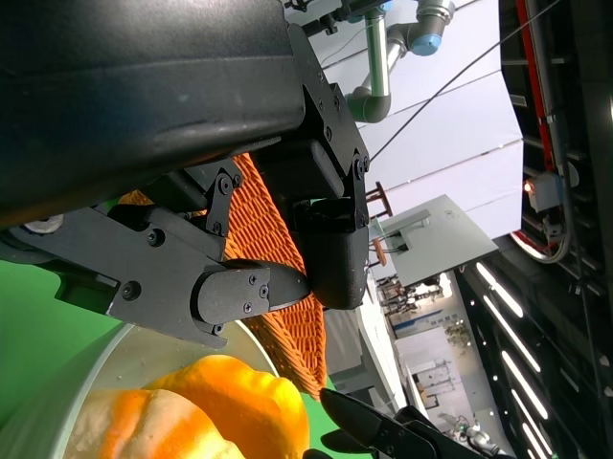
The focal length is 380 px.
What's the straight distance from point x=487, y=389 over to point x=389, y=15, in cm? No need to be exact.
approx. 503 cm
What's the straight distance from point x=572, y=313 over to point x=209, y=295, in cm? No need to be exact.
approx. 475 cm
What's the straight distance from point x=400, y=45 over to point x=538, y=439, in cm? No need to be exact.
approx. 547 cm
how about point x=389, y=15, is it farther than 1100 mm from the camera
yes
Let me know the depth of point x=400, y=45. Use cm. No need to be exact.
approx. 147 cm
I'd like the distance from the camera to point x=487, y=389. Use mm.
approx. 4985 mm
